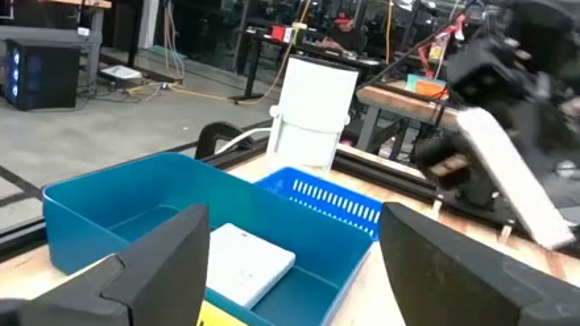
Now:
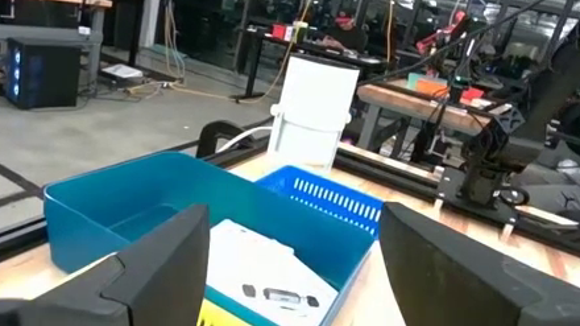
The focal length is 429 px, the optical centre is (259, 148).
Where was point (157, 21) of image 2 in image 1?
[156, 22]
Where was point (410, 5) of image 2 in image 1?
[409, 7]
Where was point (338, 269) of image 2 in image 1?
[336, 271]
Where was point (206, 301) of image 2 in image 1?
[205, 302]
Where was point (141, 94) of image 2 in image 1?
[140, 95]
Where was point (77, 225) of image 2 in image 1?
[76, 226]
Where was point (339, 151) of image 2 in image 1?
[338, 152]
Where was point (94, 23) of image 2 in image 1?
[93, 24]
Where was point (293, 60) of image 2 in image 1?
[292, 61]
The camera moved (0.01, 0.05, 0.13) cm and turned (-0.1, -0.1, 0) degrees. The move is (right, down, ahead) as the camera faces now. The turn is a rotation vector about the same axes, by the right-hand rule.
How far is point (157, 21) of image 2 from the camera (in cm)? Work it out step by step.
In image 1: (156, 22)
Lens distortion: small
Without the rotation = (156, 22) rotated by (0.1, 0.1, 0) degrees = (157, 21)
Parallax in x = 157 - 157 = 0 px, too small to triangulate
Depth by eye ≈ 472.3 cm
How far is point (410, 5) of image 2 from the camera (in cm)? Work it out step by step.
In image 1: (409, 7)
Lens distortion: small
Without the rotation = (409, 7) rotated by (0.1, 0.1, 0) degrees = (410, 6)
Parallax in y = 6 - 5 = 1 px, too small to triangulate
Depth by eye ≈ 389.8 cm
